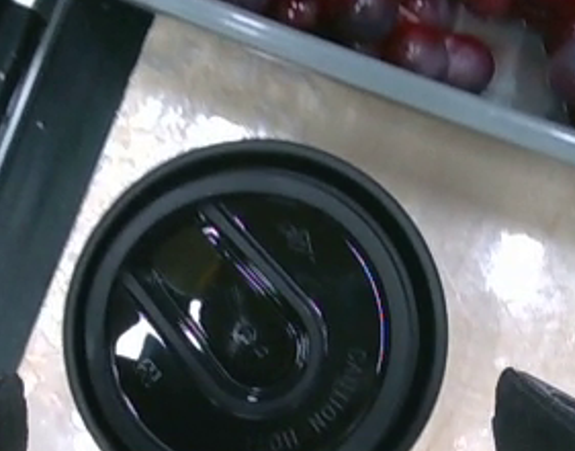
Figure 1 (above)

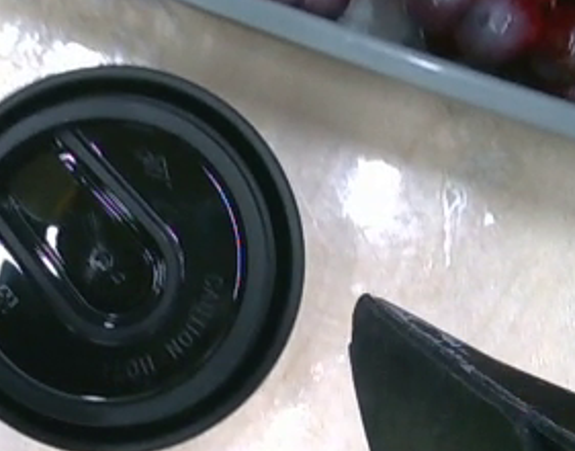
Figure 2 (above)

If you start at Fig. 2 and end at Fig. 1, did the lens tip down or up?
Up.
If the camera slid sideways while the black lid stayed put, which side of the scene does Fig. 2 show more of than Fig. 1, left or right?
Right.
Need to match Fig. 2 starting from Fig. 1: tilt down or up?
Down.
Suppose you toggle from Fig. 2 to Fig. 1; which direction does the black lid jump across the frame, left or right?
Right.
